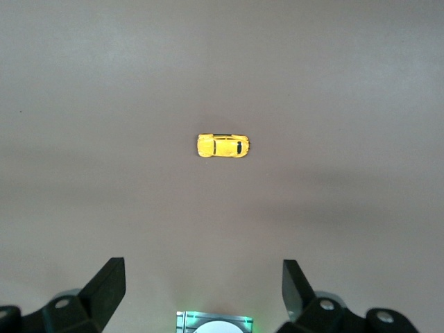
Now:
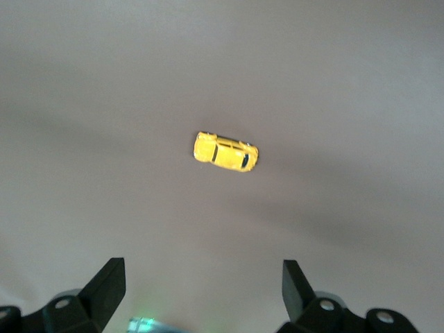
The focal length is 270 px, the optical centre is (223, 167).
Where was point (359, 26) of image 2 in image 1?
[298, 27]
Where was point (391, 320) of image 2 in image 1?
on the gripper
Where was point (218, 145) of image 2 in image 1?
[215, 140]
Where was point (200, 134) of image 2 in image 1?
[200, 135]
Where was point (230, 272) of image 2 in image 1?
[251, 248]
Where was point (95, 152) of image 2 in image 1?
[121, 170]
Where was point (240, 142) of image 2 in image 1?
[232, 135]
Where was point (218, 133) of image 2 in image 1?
[214, 132]
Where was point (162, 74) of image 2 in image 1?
[162, 97]
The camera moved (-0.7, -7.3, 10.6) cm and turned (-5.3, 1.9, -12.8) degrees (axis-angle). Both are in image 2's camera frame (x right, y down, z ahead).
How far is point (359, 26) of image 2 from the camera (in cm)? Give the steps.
Same point in image 1: (298, 27)
Lens distortion: small
Without the rotation = (298, 27) rotated by (5.3, -1.9, 12.8) degrees = (325, 16)
Parallax in x = 325 - 359 = -34 px
Pixels from centre = 325 - 223 = 102 px
Depth = (focal length · move right - pixels from centre · move ahead) / parallax = (270 · (-0.7) - 102 · 10.6) / (-34) = (-189 - 1081.2) / (-34) = -1270.2 / (-34) = 37.4 cm
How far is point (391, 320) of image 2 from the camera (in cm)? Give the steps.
Same point in image 1: it moves with the camera, so can't triangulate
Estimated depth ≈ 9.2 cm
